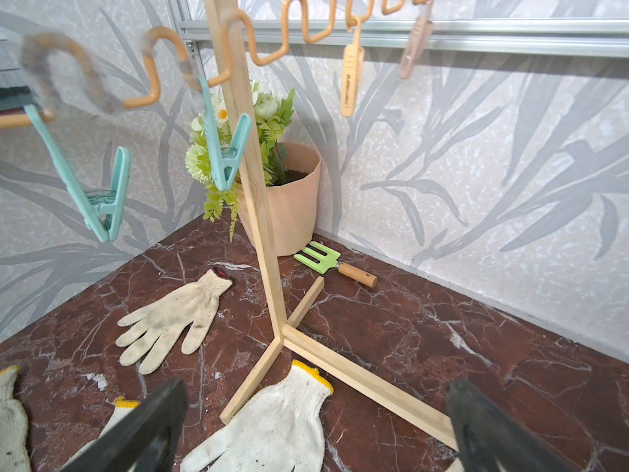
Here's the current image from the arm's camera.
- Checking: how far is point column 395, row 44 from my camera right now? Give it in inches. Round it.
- around 15 in
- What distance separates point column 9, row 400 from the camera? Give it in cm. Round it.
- around 39 cm
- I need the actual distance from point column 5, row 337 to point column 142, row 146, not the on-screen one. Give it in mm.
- around 446 mm
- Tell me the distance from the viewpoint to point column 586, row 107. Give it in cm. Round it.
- around 33 cm
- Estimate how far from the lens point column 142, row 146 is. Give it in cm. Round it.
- around 62 cm
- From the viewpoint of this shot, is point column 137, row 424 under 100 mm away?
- yes
